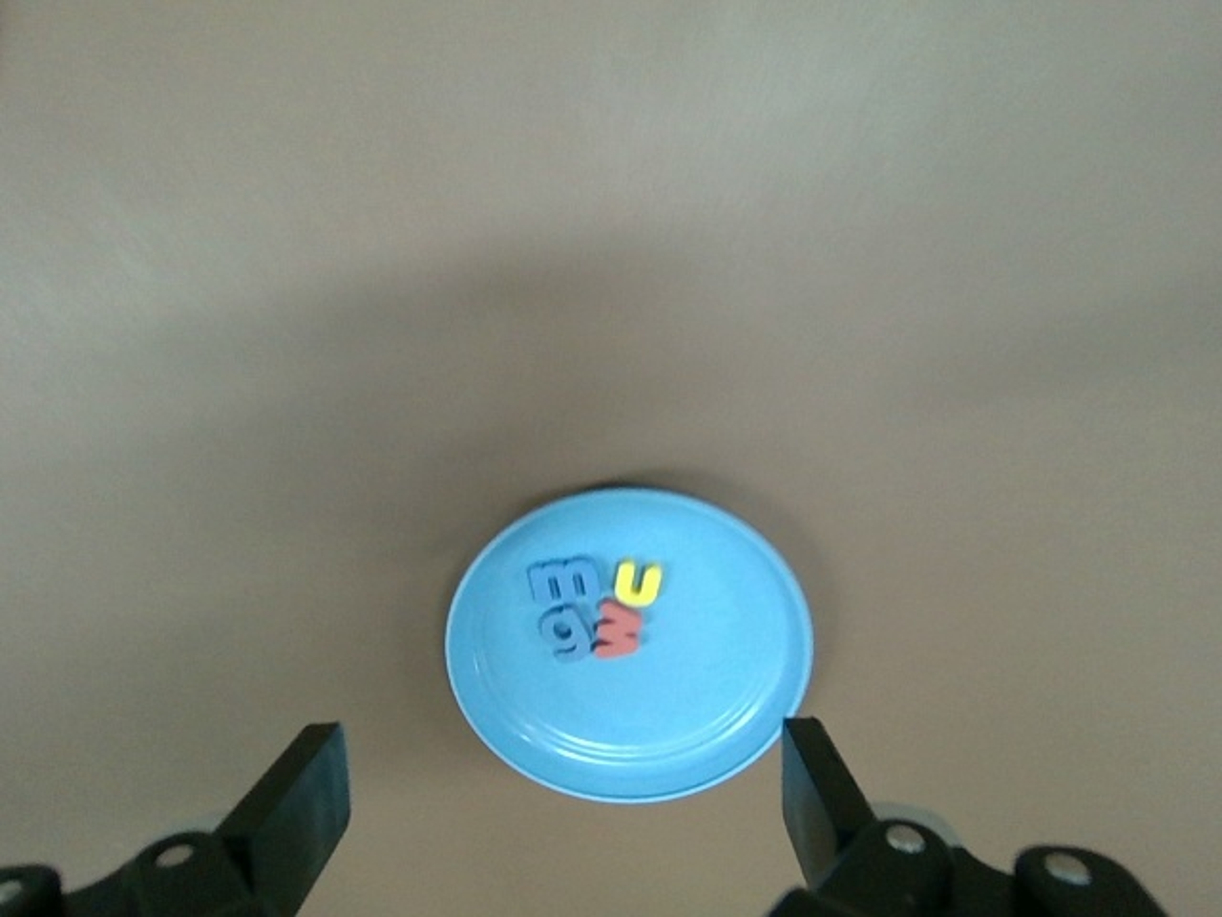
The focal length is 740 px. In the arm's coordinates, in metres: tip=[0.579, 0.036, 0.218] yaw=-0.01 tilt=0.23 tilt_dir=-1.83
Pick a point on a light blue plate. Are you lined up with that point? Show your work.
Light blue plate: pixel (655, 715)
Going straight down, the gripper lands at: (613, 432)
Gap right in the image ≈ 0.023 m
Gap up in the image ≈ -0.170 m
Image right, in the arm's axes = (cos(yaw), sin(yaw)) = (cos(-0.01), sin(-0.01)) = (1.000, -0.010)
Image up, in the arm's axes = (-sin(yaw), cos(yaw)) = (0.010, 1.000)
Move = gap right × image right + gap up × image up = 0.023 × (1.000, -0.010) + (-0.170) × (0.010, 1.000) = (0.021, -0.170) m
Goal = tip + move = (0.579, 0.036) + (0.021, -0.170) = (0.600, -0.134) m
Distance to move = √(0.021² + (-0.170)²) = 0.171 m
Lined up (within 0.02 m)? 0.171 ≥ 0.02, so no
